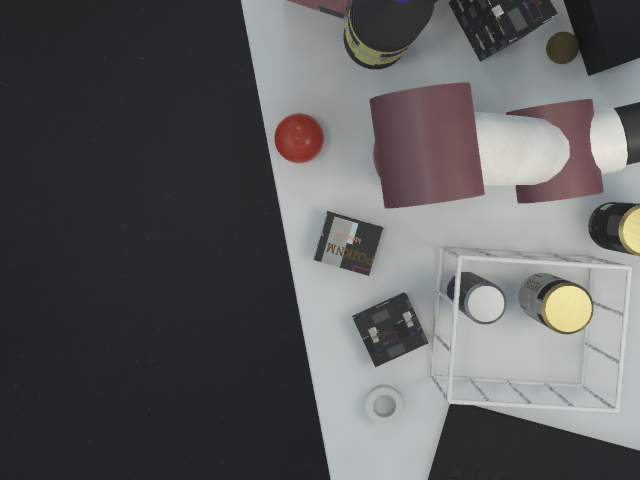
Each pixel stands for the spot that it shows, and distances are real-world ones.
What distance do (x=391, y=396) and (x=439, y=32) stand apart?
50.3cm

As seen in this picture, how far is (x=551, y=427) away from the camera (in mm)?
1196

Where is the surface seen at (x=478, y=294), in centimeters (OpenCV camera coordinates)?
(19.5, 6.7, 105.4)

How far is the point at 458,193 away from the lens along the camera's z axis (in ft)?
2.53

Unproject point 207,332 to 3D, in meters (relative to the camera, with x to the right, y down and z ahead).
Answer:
(-0.269, 0.221, 2.042)

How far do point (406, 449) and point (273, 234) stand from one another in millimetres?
914

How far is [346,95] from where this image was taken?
1168 mm

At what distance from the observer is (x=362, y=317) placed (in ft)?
3.81

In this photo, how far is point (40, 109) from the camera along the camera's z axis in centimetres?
199.9

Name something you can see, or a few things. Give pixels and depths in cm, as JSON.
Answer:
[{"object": "can", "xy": [556, 303], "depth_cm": 106.9}]

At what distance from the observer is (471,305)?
3.461 ft

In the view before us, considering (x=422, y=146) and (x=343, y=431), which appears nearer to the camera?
(x=422, y=146)

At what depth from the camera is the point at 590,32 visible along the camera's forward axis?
1112 millimetres

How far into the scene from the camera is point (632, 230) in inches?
41.95

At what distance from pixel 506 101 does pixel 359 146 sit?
0.21 meters

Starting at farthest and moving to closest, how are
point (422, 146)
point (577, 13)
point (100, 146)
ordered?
point (100, 146)
point (577, 13)
point (422, 146)

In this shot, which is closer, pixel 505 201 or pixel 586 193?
pixel 586 193

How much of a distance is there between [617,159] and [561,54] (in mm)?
247
